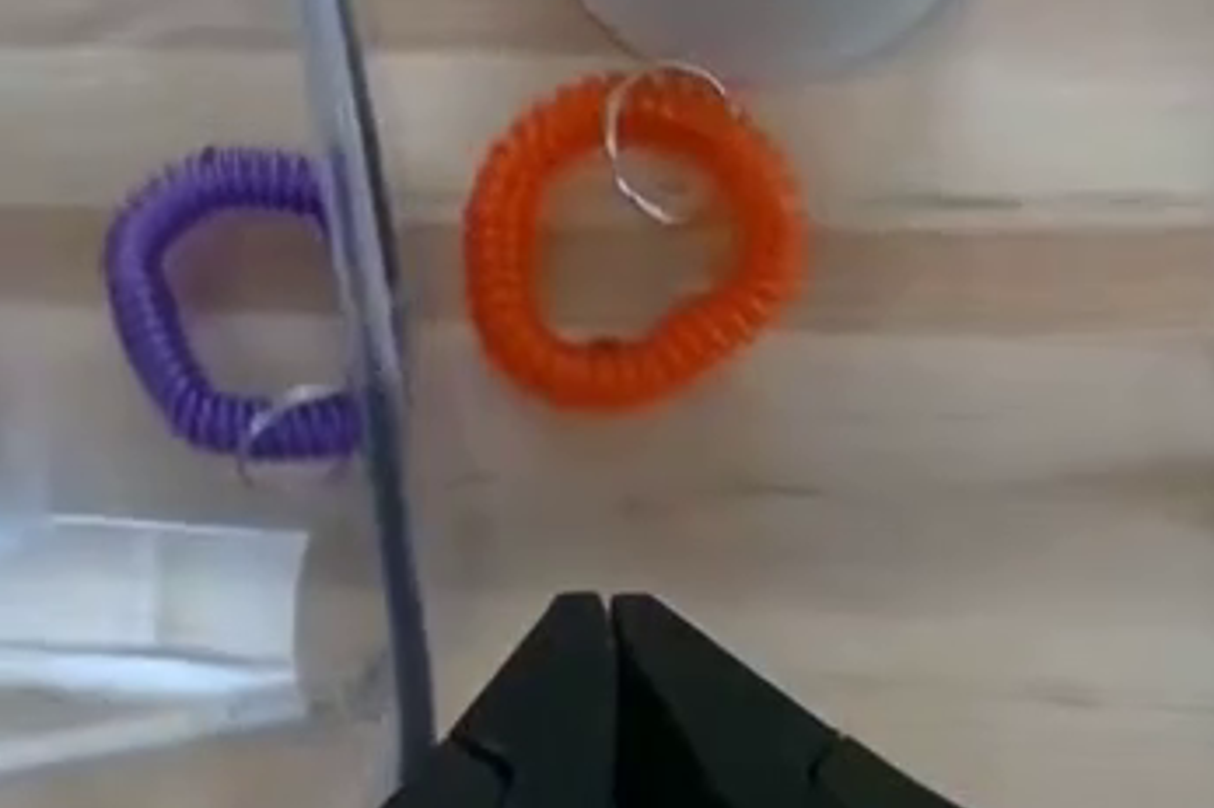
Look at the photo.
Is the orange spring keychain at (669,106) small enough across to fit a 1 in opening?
no

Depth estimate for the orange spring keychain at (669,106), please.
7.0 in, roughly.

